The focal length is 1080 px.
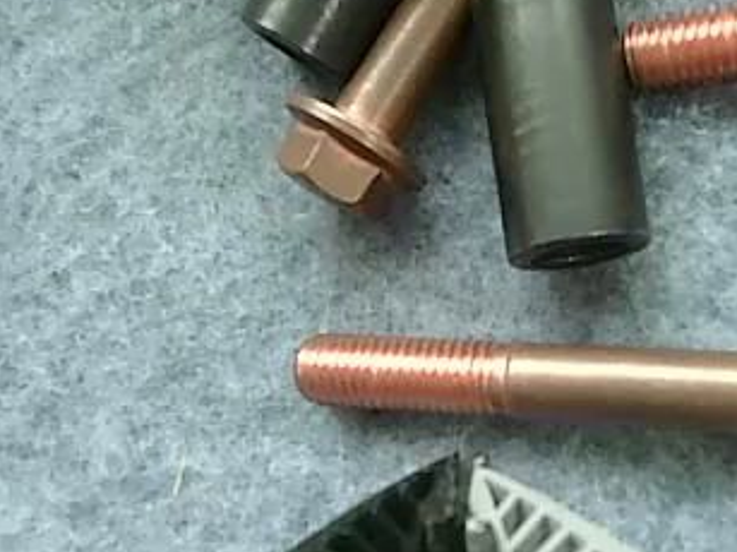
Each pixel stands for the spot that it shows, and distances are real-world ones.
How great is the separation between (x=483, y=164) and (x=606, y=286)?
0.078ft

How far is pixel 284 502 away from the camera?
5.91 inches

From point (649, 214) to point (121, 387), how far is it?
79 mm

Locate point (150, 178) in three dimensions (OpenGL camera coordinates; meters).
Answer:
(-0.031, 0.014, -0.164)

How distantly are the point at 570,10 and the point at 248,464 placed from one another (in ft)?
0.244

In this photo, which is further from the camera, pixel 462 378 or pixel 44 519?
pixel 44 519

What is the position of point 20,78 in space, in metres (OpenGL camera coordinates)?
(-0.052, 0.030, -0.173)

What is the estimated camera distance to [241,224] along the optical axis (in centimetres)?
15.8

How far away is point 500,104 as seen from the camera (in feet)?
0.438

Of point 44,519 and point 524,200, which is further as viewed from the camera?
point 44,519

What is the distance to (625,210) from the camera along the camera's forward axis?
4.98 inches

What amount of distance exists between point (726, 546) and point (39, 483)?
0.320 ft

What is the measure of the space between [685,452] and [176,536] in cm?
7.2

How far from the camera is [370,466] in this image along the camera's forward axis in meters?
0.147

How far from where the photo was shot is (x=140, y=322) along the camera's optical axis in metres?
0.161

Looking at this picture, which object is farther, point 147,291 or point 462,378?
point 147,291

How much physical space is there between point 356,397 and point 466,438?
0.61 inches

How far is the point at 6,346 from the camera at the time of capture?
0.550 feet

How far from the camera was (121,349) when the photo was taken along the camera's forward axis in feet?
0.530

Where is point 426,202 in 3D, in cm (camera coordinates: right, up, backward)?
(0.8, 1.0, -14.9)

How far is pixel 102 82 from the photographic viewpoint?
6.63 inches
